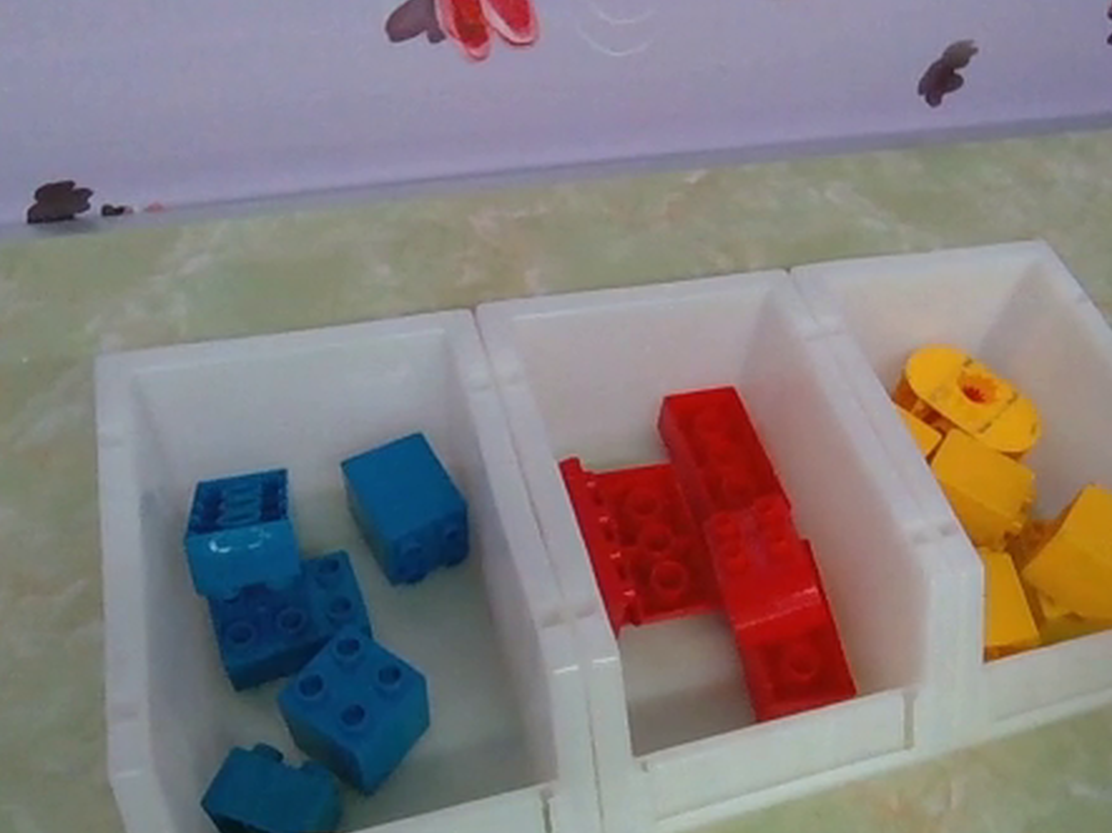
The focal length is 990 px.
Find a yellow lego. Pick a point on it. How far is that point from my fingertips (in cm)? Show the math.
Where the fingertips would meet: pixel (661, 826), depth ≈ 9.5 cm
Yellow lego: pixel (947, 387), depth ≈ 41.7 cm
Forward = object depth - fingertip depth = 41.7 - 9.5 = 32.2 cm
Right of the fingertips ≈ 12.5 cm
Down from the fingertips ≈ -8.5 cm
Straight-line distance = sqrt(forward^2 + right^2 + down^2) = sqrt(32.2^2 + 12.5^2 + (-8.5)^2) = 35.6 cm
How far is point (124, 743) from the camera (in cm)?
24.4
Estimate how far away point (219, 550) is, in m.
0.304
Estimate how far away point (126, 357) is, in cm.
31.0
